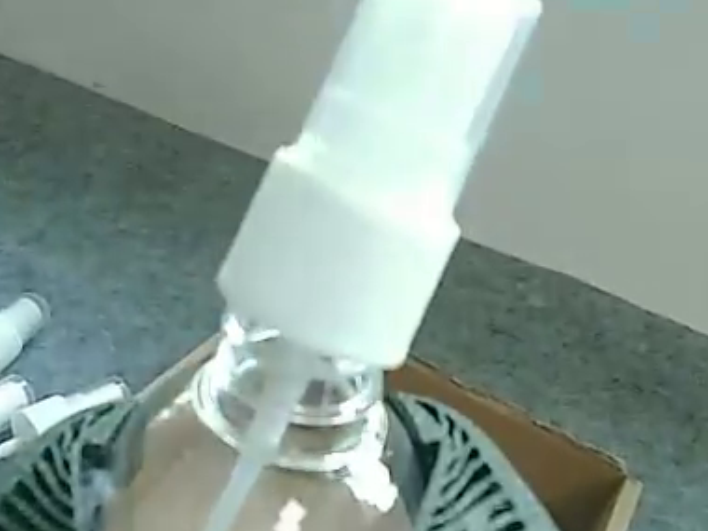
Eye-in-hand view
[INFO] the surface at (541, 267) observed depth (cm): 47
[INFO] the surface at (267, 222) distance to camera (cm): 9
[INFO] the surface at (118, 170) depth (from camera) (cm): 47
